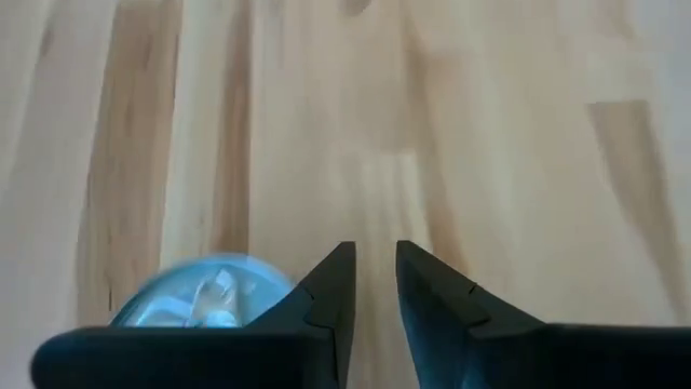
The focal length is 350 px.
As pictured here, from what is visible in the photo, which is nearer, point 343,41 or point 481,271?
point 481,271

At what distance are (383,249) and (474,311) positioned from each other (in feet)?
0.332

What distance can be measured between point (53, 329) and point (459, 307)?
185 mm

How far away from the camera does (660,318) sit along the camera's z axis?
0.152 m

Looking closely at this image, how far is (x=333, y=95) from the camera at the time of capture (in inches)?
7.40

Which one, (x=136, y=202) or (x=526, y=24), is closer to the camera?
(x=136, y=202)

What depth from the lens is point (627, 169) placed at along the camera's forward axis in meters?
0.172

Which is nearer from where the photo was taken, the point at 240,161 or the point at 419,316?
the point at 419,316

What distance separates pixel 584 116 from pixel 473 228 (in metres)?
0.087

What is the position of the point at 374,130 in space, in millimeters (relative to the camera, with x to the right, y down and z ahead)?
(14, -35, 182)

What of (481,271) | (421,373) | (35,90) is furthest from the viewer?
(35,90)

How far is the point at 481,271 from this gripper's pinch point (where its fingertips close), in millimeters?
73

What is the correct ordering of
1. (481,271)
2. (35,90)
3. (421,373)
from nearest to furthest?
(421,373)
(481,271)
(35,90)

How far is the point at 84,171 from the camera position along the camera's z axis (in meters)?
0.180

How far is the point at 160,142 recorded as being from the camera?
0.601ft

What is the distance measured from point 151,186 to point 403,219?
0.418 ft

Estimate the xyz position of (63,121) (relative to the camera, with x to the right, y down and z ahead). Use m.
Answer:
(-0.155, -0.041, 0.188)

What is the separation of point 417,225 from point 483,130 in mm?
62

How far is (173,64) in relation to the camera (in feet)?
0.645

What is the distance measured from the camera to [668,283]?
0.156 metres

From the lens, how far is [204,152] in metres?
0.181

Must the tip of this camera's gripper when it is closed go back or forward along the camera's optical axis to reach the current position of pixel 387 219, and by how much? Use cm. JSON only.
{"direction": "forward", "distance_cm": 5.9}

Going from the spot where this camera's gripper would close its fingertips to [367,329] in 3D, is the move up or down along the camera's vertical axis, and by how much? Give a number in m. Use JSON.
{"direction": "down", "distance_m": 0.039}

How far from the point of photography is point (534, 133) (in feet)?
0.586

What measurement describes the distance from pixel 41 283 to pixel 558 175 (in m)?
0.255

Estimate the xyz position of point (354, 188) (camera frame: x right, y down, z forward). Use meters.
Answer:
(0.003, -0.004, 0.173)

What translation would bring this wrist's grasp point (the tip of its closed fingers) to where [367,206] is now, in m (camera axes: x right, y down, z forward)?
(0.000, -0.014, 0.061)
